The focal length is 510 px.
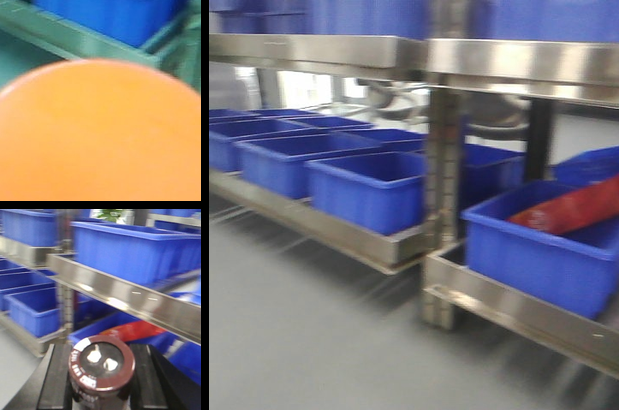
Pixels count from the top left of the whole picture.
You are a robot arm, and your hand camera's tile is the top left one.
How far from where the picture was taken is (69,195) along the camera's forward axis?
0.287ft

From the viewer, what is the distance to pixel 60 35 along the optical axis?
1.337 metres

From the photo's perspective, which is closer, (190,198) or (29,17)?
(190,198)

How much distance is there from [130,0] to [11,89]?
1.122 m

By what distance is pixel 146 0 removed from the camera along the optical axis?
1.184 metres

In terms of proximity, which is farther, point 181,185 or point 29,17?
point 29,17

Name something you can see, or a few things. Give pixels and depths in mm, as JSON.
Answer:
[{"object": "orange cylinder", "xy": [101, 191], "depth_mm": 89}]

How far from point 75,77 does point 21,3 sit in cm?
131.0

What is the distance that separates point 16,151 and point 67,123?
0.039 feet

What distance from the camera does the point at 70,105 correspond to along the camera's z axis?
0.102m

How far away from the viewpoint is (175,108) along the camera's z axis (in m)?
0.101

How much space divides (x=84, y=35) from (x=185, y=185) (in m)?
1.220

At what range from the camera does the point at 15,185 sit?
88mm

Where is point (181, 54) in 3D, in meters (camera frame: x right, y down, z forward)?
(0.207, -0.118, 1.310)

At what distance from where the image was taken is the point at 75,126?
9.9 cm

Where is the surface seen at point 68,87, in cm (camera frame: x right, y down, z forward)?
(-0.7, -0.3, 10.5)

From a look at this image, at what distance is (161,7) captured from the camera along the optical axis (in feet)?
4.131
